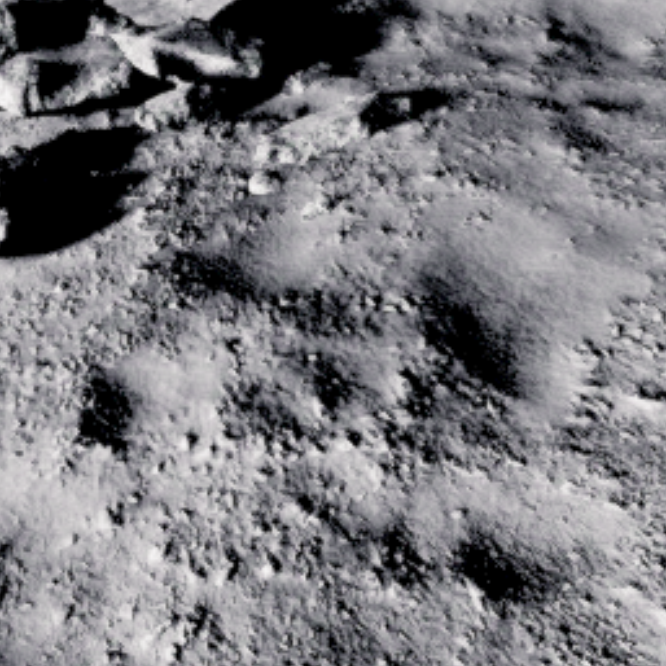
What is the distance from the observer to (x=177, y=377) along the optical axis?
4530 millimetres

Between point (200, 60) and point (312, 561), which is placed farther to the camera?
point (200, 60)

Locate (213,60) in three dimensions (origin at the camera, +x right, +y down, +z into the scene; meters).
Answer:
(-0.97, -2.18, 7.31)

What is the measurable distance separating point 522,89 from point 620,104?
798 millimetres

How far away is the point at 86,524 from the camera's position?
12.5 ft

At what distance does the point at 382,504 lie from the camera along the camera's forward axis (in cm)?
347

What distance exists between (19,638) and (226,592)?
0.91 meters

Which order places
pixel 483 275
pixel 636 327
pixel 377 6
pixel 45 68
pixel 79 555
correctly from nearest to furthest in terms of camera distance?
1. pixel 79 555
2. pixel 636 327
3. pixel 483 275
4. pixel 45 68
5. pixel 377 6

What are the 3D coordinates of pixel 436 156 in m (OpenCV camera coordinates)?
(0.71, -1.14, 5.78)

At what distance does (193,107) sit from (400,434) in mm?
4142

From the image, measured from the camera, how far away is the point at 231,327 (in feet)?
15.7

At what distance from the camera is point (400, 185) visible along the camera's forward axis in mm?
5574

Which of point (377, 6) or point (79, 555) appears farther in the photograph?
point (377, 6)

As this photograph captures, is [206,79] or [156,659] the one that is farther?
[206,79]

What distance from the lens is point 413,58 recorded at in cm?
750

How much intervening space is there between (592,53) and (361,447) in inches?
187

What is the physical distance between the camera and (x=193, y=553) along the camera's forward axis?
3.51m

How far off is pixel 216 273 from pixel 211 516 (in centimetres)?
201

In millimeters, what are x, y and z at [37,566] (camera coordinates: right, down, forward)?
(-1327, 1062, 3672)

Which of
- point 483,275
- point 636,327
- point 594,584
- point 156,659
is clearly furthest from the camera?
point 483,275

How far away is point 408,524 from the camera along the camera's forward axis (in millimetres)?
3342

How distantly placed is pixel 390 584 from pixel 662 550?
3.39ft

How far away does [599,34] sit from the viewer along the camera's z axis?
23.8 ft
